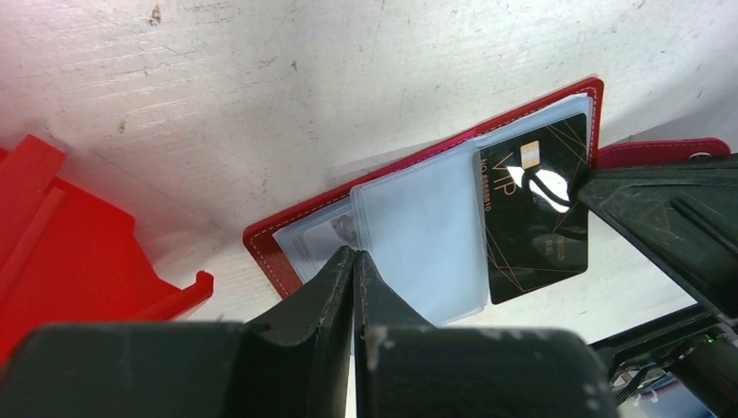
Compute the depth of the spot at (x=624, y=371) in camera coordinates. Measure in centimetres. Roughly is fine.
37
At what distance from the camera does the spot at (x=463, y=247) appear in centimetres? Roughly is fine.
18
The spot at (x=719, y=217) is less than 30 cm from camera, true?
yes
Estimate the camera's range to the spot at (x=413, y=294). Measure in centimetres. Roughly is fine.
19
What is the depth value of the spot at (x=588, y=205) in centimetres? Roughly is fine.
17
